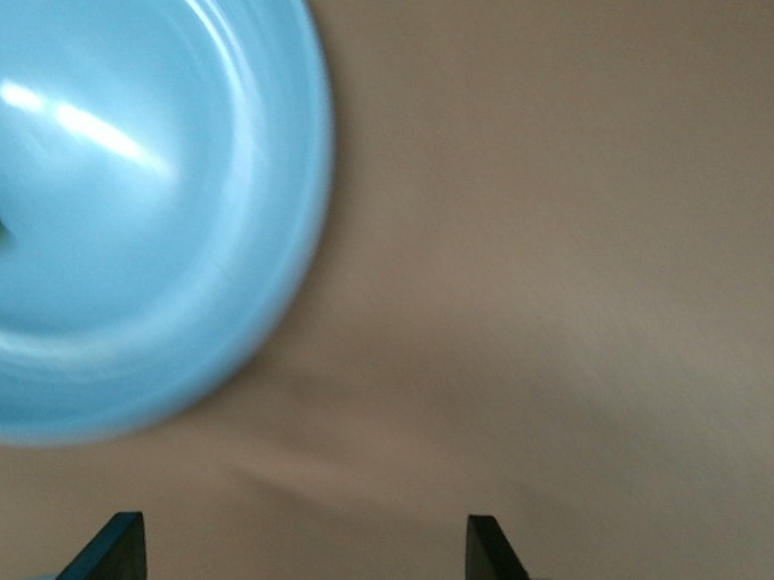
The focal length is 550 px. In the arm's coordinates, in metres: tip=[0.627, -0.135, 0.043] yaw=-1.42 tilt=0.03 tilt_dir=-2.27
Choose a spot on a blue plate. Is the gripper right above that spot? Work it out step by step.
Blue plate: pixel (142, 135)
Going straight down, the gripper lands at: (310, 487)
Gap right in the picture ~ -0.053 m
Gap up in the picture ~ 0.129 m
Picture right, in the arm's axes = (cos(yaw), sin(yaw)) = (cos(-1.42), sin(-1.42)) = (0.150, -0.989)
Picture up, in the arm's axes = (-sin(yaw), cos(yaw)) = (0.989, 0.150)
Move = gap right * picture right + gap up * picture up = -0.053 * (0.150, -0.989) + 0.129 * (0.989, 0.150) = (0.120, 0.072) m
New position = tip + move = (0.627, -0.135) + (0.120, 0.072) = (0.747, -0.063) m
Length of the move = sqrt(0.120**2 + 0.072**2) = 0.140 m
Lined up (within 0.02 m)? 0.140 >= 0.02, so no
